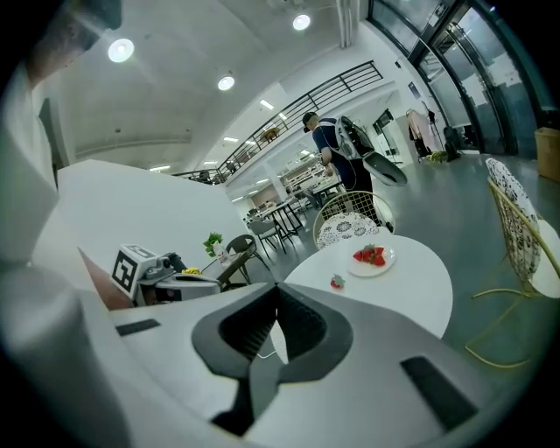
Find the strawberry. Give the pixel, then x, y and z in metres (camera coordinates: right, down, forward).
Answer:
[337,283], at (0.158, 0.170, 0.323)

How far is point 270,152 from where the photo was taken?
4.627 metres

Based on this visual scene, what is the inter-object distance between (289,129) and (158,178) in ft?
13.463

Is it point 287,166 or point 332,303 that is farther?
point 287,166

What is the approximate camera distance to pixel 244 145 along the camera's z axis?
5219 millimetres

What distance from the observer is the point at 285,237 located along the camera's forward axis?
311.7 cm

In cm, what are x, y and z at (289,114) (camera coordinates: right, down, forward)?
(35.6, -380.9, 398.1)

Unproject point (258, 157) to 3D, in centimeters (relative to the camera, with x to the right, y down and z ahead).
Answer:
(-79.3, -244.0, 476.1)

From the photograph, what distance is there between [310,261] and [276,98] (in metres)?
5.553

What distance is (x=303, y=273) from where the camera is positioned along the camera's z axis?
477 millimetres

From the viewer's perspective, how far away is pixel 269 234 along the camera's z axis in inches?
94.89

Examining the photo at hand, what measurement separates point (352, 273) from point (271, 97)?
568.1 centimetres

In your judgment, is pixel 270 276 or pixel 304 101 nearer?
pixel 270 276

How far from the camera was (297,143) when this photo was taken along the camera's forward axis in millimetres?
4193

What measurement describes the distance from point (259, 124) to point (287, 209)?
12.348 feet

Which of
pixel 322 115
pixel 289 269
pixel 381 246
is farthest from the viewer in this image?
pixel 322 115

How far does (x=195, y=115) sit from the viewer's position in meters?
3.573

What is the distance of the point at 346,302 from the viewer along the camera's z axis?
0.065 meters
